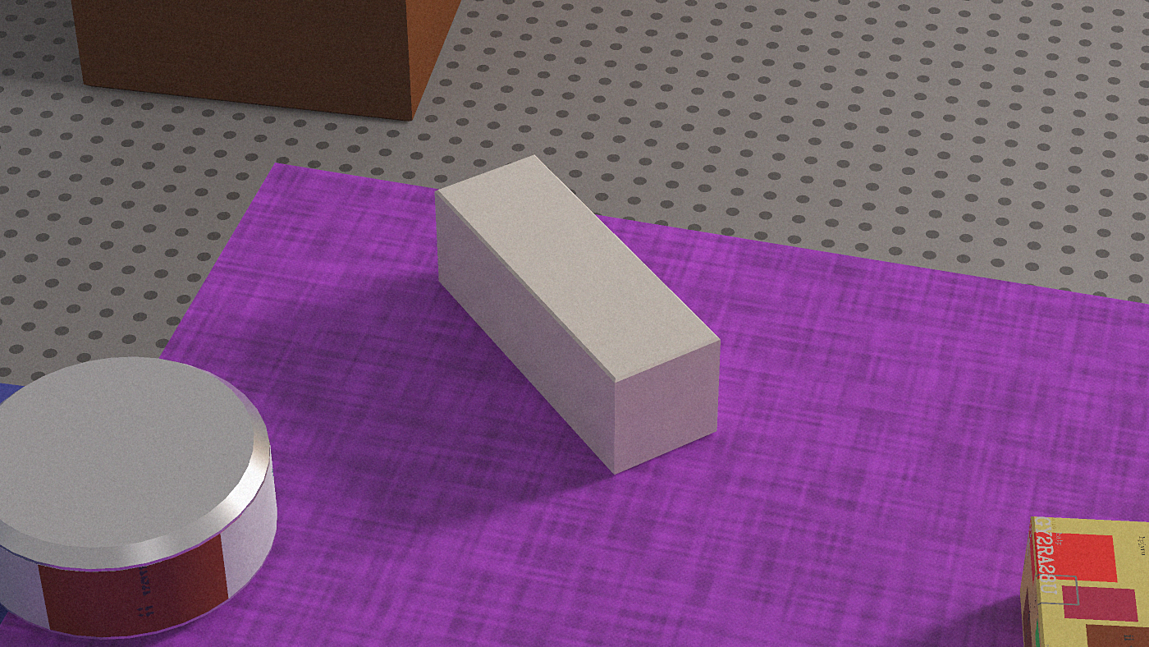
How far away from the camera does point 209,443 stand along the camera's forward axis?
28.91 inches

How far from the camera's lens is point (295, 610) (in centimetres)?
73.4

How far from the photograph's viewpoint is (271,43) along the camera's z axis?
2013mm

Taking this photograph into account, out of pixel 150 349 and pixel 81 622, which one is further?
pixel 150 349

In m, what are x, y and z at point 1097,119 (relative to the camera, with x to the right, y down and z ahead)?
(0.400, -0.156, 2.038)

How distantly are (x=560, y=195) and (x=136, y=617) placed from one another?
0.628ft

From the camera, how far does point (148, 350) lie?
1836 millimetres

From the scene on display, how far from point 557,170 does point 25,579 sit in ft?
4.261

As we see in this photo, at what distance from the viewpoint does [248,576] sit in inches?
28.93

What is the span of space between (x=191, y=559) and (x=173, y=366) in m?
0.070

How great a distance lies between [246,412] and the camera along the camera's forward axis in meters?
0.744

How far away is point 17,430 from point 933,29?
58.51 inches

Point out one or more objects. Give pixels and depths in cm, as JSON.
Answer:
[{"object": "can", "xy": [130, 497], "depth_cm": 71.8}]

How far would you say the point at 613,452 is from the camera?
0.769 meters

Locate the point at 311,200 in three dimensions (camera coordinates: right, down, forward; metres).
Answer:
(-0.086, -0.040, 0.876)

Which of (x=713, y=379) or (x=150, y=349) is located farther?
(x=150, y=349)

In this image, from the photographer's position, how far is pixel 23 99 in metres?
2.065

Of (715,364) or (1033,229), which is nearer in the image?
(715,364)
